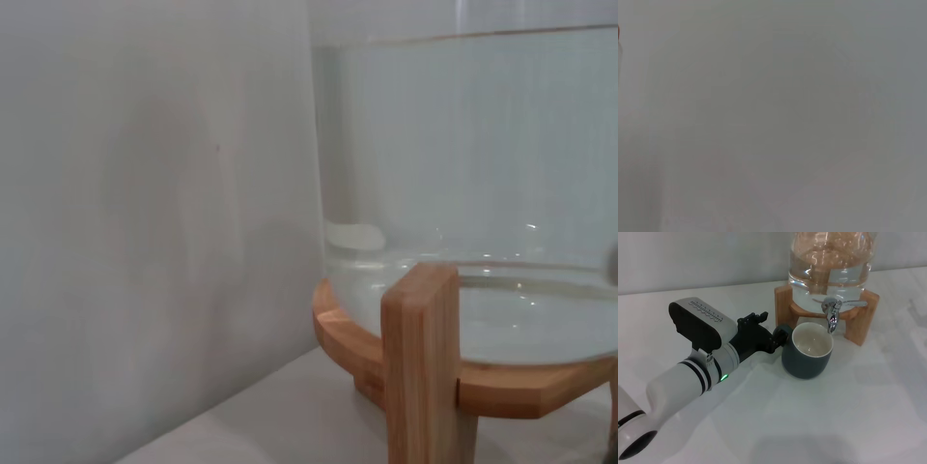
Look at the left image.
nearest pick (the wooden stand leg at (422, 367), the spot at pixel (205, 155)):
The wooden stand leg at (422, 367).
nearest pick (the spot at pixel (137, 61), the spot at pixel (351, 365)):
The spot at pixel (351, 365).
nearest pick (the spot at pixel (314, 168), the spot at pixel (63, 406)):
The spot at pixel (63, 406).
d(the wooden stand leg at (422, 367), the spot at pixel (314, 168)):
27.2 centimetres.
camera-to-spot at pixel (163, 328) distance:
36.4 centimetres.
